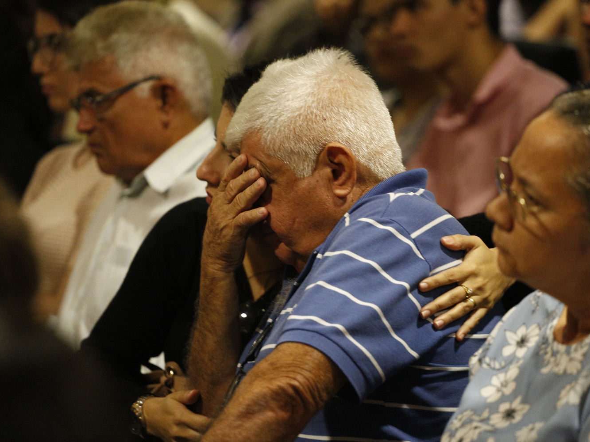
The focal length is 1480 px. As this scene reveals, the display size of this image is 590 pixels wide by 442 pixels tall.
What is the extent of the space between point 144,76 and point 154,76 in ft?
0.11

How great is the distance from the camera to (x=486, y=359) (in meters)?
2.61

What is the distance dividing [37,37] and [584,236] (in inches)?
193

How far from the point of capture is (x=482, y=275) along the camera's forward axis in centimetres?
285

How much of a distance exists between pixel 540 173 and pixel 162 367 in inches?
90.8

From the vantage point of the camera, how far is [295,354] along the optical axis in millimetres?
2369

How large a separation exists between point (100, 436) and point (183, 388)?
150 centimetres

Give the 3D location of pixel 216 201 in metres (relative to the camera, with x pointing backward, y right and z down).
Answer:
(-3.26, -0.17, -0.04)

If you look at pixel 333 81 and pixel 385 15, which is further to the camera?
pixel 385 15

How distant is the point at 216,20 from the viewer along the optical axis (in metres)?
10.7

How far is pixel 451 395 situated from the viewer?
8.98 ft

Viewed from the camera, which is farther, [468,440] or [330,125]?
[330,125]

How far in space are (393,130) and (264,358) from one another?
28.3 inches

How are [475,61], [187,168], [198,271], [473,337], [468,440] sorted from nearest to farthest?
1. [468,440]
2. [473,337]
3. [198,271]
4. [187,168]
5. [475,61]

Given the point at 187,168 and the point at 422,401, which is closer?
the point at 422,401

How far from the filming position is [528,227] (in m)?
2.19

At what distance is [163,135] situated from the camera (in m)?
4.91

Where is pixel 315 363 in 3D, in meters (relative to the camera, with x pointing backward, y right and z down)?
(-2.33, 0.03, 0.23)

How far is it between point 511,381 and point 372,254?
327 mm

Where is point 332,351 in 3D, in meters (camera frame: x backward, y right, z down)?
(-2.33, 0.06, 0.21)

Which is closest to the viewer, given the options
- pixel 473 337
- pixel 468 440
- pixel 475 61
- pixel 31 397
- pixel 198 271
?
pixel 31 397

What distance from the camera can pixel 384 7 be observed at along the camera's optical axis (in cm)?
634

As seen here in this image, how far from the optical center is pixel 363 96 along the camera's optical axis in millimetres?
3033
